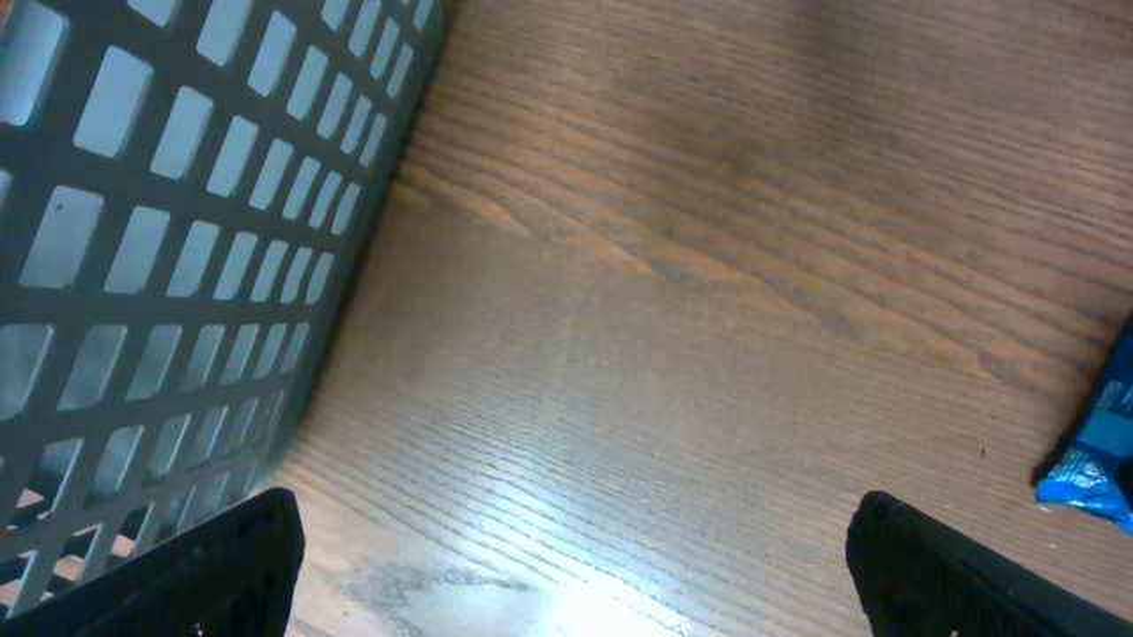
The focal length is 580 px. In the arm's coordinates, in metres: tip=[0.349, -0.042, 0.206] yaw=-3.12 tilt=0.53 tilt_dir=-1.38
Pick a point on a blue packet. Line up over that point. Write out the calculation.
Blue packet: at (1080, 485)
Spot straight below the gripper: (609, 408)
Error right in the picture ~ 0.222 m
Error up in the picture ~ -0.031 m
Picture right, in the arm's axes = (cos(yaw), sin(yaw)) = (cos(-3.12), sin(-3.12)) = (-1.000, -0.022)
Picture up, in the arm's axes = (-sin(yaw), cos(yaw)) = (0.022, -1.000)
Move = error right * picture right + error up * picture up = 0.222 * (-1.000, -0.022) + (-0.031) * (0.022, -1.000) = (-0.223, 0.026) m
Goal = tip + move = (0.349, -0.042) + (-0.223, 0.026) = (0.126, -0.016) m
Distance to move = sqrt((-0.223)**2 + 0.026**2) = 0.225 m
Lined up already (within 0.02 m)? 0.225 >= 0.02, so no
